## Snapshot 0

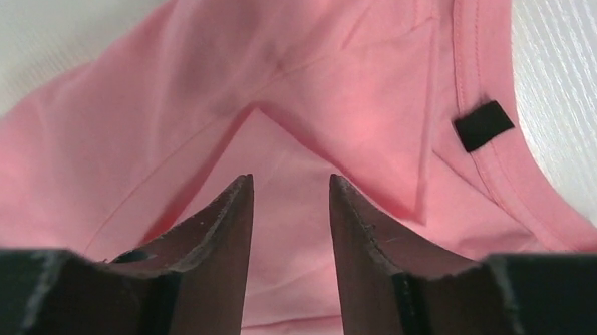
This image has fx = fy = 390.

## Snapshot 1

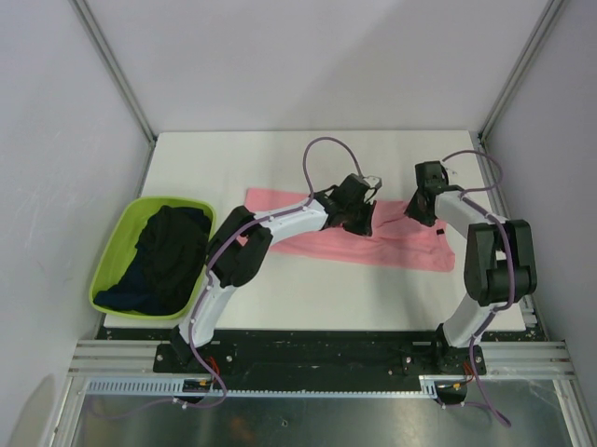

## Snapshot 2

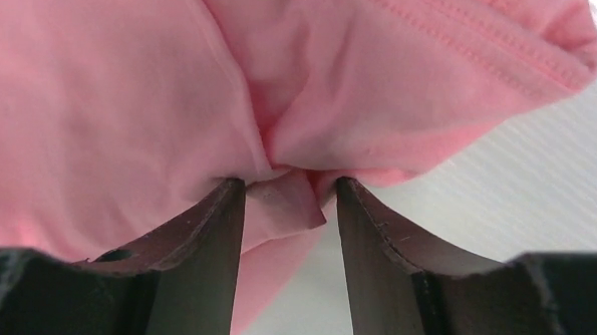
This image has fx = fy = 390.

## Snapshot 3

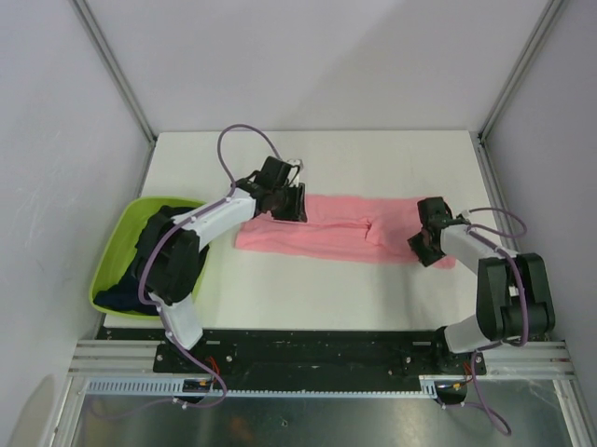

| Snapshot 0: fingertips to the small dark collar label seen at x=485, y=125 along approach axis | 2.9 centimeters |
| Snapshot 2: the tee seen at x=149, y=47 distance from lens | 13.5 centimeters |
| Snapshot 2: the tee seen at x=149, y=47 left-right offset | left 4.9 centimeters |
